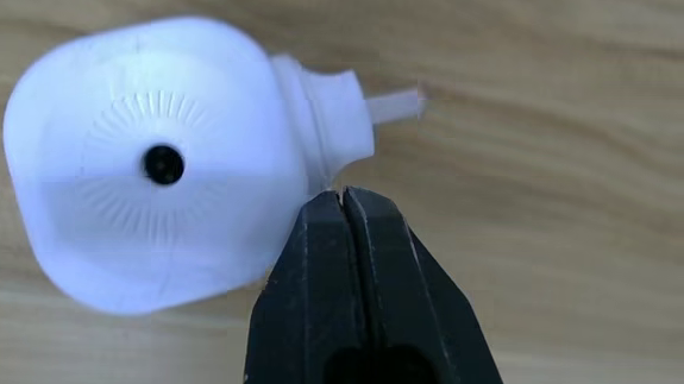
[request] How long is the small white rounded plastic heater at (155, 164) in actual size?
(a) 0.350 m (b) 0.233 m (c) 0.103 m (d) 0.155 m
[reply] (c)
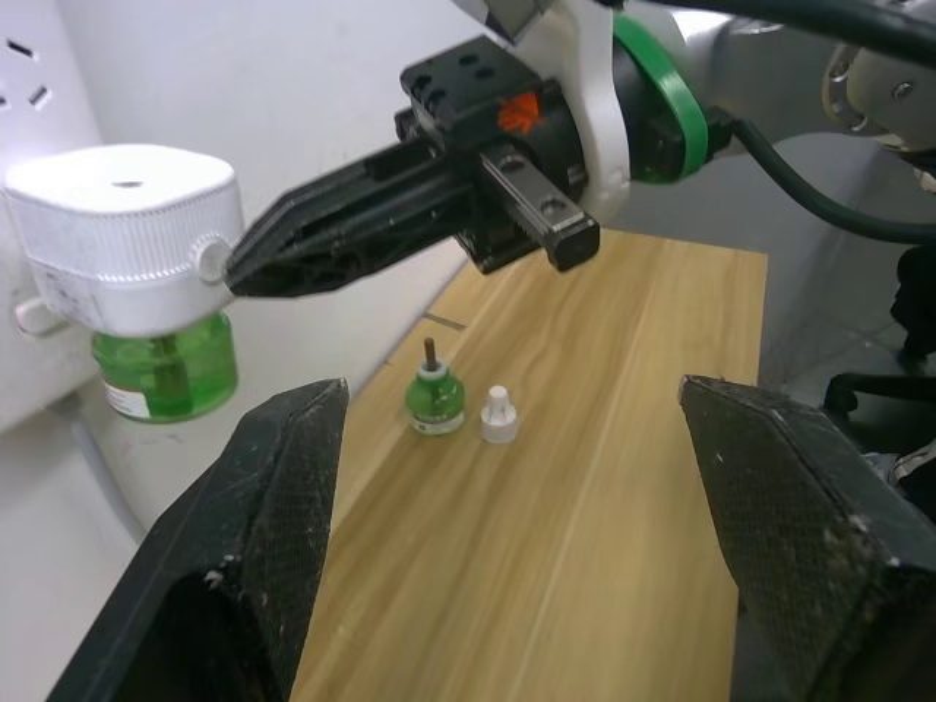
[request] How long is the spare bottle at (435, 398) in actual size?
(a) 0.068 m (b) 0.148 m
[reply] (a)
